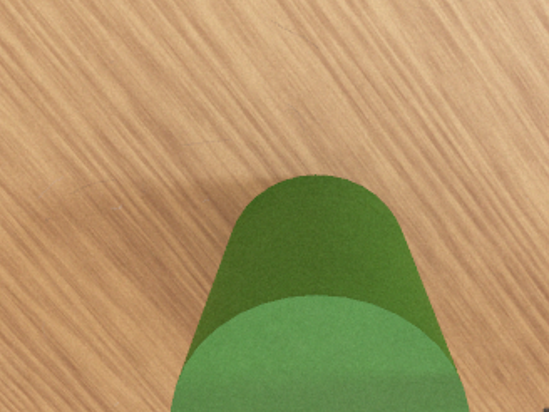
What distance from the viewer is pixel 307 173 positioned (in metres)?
0.190

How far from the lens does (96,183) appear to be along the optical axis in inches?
7.68

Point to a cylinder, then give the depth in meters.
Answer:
(320,377), 0.116 meters

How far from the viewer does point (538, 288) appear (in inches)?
7.75

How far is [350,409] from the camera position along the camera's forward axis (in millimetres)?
118

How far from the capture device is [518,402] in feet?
0.687

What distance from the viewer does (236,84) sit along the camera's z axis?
0.601 feet

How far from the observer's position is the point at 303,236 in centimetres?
14.0
